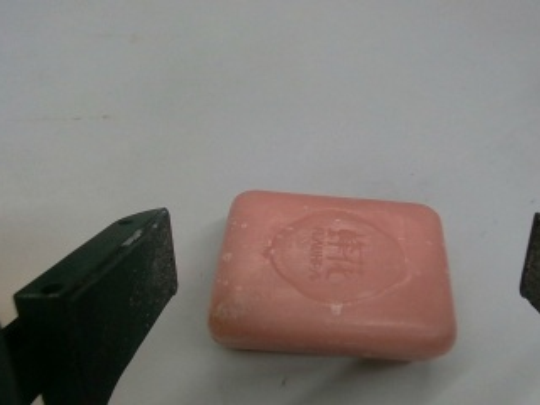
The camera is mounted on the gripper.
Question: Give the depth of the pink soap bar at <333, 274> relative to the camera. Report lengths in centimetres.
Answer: 11.4 centimetres

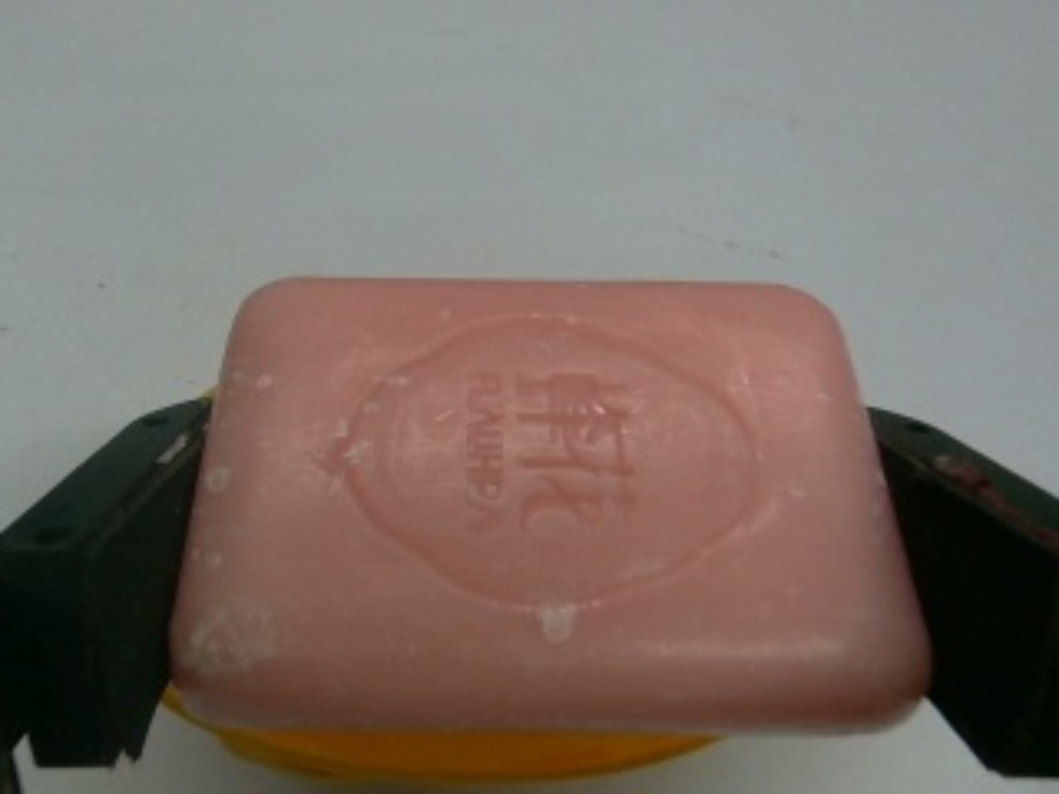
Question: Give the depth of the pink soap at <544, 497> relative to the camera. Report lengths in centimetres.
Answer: 6.6 centimetres

